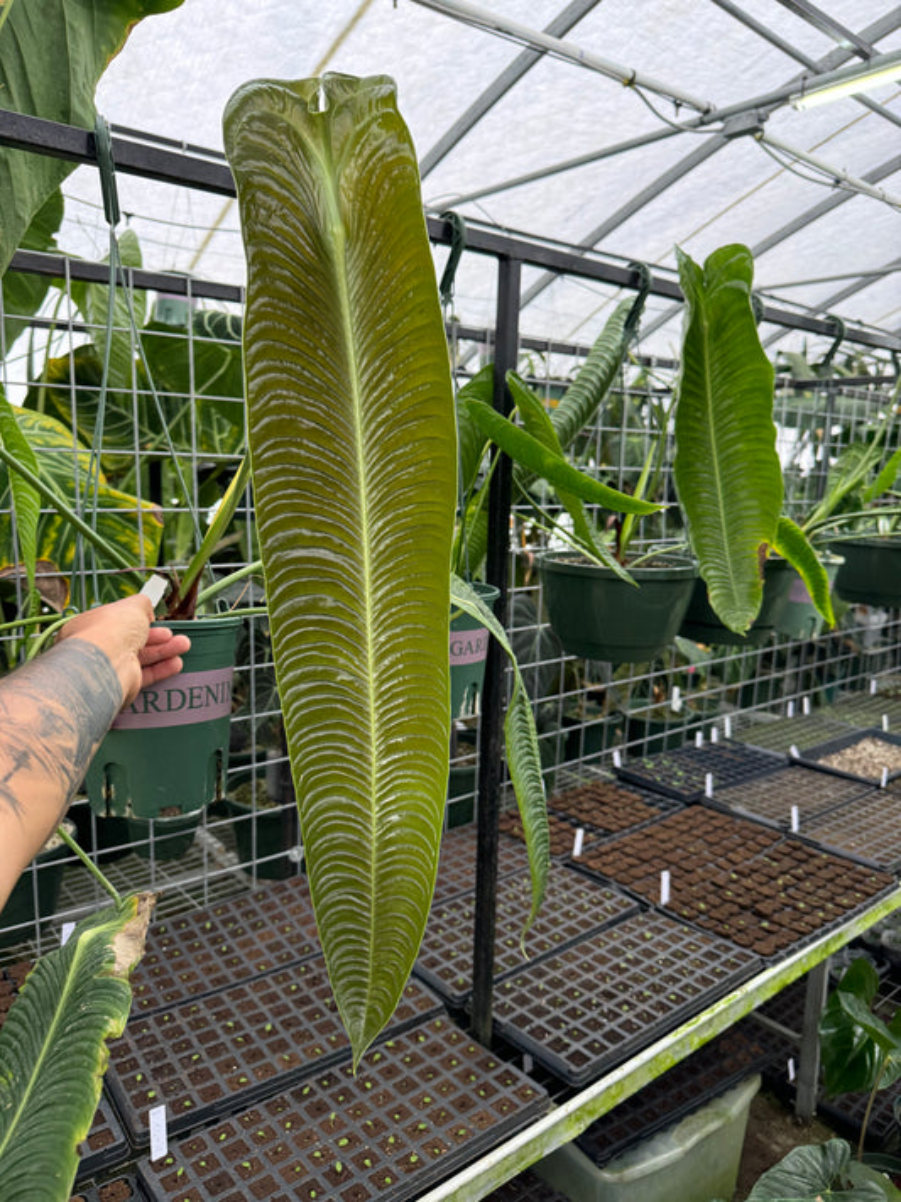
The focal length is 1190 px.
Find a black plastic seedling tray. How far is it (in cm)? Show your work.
Position in the image: (235, 1045)
Edges: (110, 1089), (418, 984)
Size in the image = √((418 − 110)² + (1089 − 984)²) = 325 px
Actual size ≈ 50.6 cm
Distance from the camera = focal length × actual size / size in the image = 1190 × 50.6 / 325 = 185.3 cm
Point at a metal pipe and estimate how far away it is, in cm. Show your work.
Position in the image: (492, 670)
Edges: (485, 1042), (506, 257)
Size in the image = √((506 − 485)² + (1042 − 257)²) = 785 px
Actual size ≈ 115.3 cm
Distance from the camera = focal length × actual size / size in the image = 1190 × 115.3 / 785 = 174.8 cm
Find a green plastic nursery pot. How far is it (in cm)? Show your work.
Position in the image: (171, 732)
Edges: (124, 815), (237, 617)
Size in the image = √((237 − 124)² + (815 − 617)²) = 228 px
Actual size ≈ 29.8 cm
Distance from the camera = focal length × actual size / size in the image = 1190 × 29.8 / 228 = 155.5 cm
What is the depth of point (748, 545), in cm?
186.5
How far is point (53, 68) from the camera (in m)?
1.338
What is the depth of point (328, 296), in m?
0.925
